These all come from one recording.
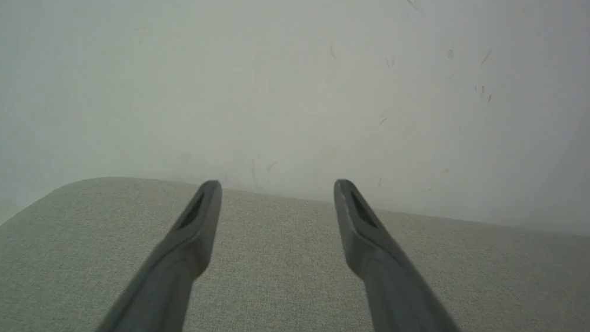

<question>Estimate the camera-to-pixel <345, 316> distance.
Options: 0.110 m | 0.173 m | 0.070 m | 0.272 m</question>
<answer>0.272 m</answer>
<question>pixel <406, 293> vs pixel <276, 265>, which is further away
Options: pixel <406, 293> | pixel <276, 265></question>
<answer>pixel <276, 265></answer>
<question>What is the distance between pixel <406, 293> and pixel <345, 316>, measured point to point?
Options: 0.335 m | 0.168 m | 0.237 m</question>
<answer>0.237 m</answer>
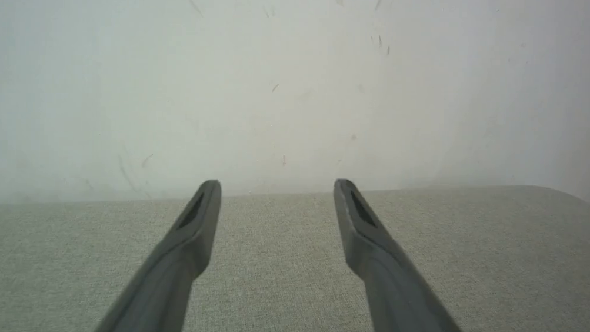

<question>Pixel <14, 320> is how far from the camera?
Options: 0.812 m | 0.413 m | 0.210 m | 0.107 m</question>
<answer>0.210 m</answer>
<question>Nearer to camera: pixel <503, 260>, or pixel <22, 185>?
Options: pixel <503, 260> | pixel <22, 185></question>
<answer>pixel <503, 260></answer>
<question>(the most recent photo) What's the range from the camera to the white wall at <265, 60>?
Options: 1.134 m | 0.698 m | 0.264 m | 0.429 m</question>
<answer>0.429 m</answer>
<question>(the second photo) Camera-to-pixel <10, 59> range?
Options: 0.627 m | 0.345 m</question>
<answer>0.345 m</answer>
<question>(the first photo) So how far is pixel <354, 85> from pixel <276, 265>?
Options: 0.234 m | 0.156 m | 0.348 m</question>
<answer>0.348 m</answer>
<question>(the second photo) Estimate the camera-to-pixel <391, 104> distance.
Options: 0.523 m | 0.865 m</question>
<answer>0.523 m</answer>
